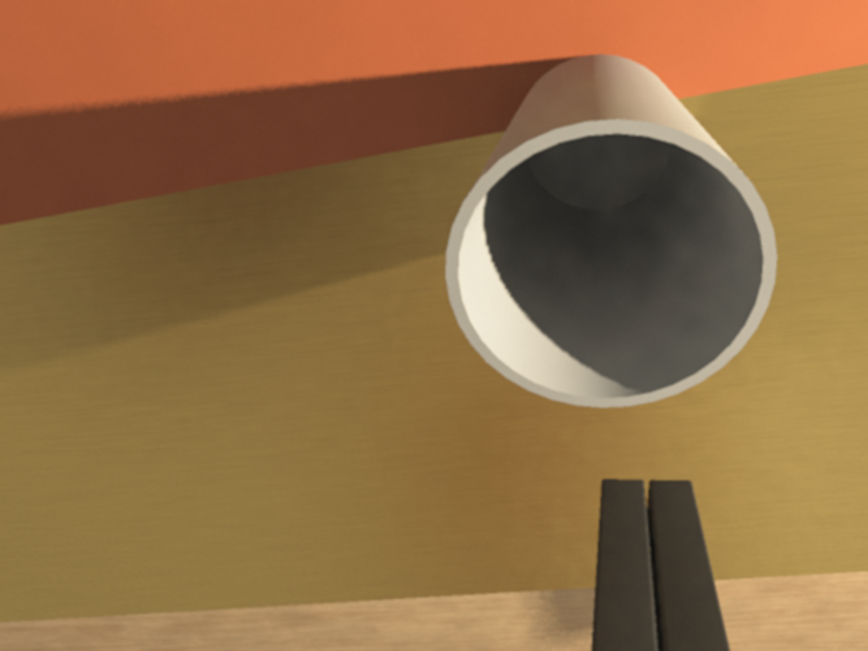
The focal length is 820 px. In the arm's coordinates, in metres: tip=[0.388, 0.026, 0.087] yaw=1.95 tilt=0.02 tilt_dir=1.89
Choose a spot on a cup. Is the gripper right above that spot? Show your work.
Cup: at (608, 244)
Going straight down, the gripper lands at: (605, 155)
Offset right in the image ≈ 0.000 m
Offset up in the image ≈ -0.022 m
Image right, in the arm's axes = (cos(yaw), sin(yaw)) = (cos(1.95), sin(1.95)) = (-0.370, 0.929)
Image up, in the arm's axes = (-sin(yaw), cos(yaw)) = (-0.929, -0.370)
Move = offset right × image right + offset up × image up = 0.000 × (-0.370, 0.929) + (-0.022) × (-0.929, -0.370) = (0.020, 0.008) m
New position = tip + move = (0.388, 0.026) + (0.020, 0.008) = (0.408, 0.034) m
Distance to move = √(0.020² + 0.008²) = 0.022 m
Lined up (within 0.02 m)? 0.022 ≥ 0.02, so no
